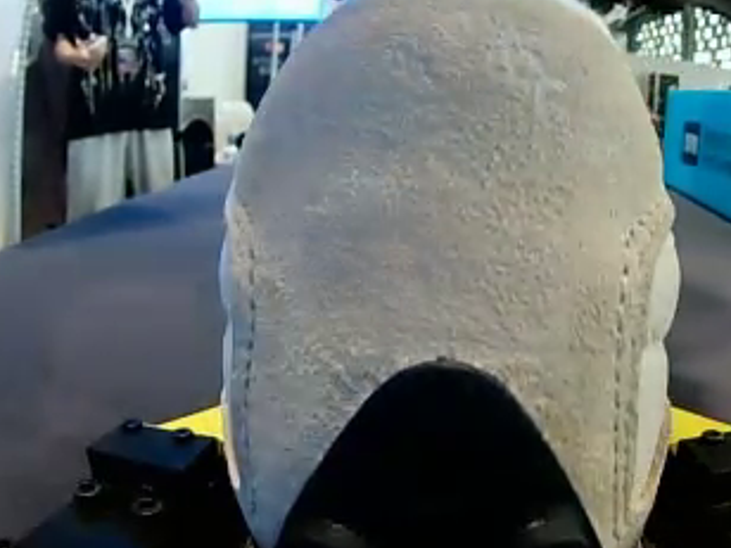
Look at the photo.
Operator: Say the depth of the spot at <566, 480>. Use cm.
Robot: 5.5
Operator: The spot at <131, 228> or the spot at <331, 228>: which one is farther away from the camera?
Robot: spot at <131, 228>
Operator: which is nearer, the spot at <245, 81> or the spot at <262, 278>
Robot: spot at <262, 278>
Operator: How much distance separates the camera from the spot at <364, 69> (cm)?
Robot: 6.3
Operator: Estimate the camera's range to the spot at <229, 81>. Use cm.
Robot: 399.9
